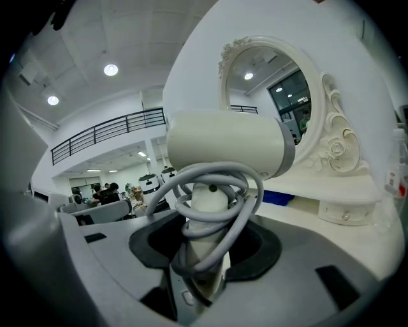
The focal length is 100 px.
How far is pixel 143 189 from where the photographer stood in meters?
2.34

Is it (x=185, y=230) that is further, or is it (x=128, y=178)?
(x=128, y=178)

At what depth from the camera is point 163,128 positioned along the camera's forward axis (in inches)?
136.31

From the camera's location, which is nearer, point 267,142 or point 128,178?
point 267,142

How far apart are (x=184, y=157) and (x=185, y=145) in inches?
0.43

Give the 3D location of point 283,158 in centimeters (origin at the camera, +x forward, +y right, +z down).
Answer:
(7.8, 7.5, -0.4)

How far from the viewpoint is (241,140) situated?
0.08m

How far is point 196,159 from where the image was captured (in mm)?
84

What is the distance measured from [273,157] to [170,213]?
4.13 inches

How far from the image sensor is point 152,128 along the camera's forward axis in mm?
3307

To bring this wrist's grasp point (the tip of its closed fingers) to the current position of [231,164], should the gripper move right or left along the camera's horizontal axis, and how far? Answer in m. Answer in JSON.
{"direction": "right", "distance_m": 0.028}

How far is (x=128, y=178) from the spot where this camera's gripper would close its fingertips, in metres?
7.10

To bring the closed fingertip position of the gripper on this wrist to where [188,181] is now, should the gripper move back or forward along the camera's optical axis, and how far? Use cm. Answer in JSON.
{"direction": "back", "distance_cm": 3.0}

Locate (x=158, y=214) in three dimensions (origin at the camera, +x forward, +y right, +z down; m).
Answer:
(0.071, -0.039, 0.043)

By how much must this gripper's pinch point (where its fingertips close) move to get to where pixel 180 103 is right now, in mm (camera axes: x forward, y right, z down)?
(1256, -380, -994)

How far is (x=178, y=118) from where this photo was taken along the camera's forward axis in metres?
0.09

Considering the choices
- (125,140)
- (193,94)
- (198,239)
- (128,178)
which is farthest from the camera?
(128,178)

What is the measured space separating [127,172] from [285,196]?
7.24 metres

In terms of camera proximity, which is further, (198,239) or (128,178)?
(128,178)

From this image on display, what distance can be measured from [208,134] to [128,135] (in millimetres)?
4233

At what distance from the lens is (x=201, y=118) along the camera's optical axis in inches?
3.37

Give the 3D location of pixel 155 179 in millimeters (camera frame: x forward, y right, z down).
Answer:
(2592, -1424, 458)

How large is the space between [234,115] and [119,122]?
15.453 ft

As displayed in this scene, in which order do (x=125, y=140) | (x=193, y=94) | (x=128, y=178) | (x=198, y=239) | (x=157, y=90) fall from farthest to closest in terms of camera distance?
(x=128, y=178), (x=157, y=90), (x=125, y=140), (x=193, y=94), (x=198, y=239)

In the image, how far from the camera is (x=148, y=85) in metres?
3.20

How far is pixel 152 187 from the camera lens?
8.065 ft

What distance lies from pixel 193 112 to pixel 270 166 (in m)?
0.09
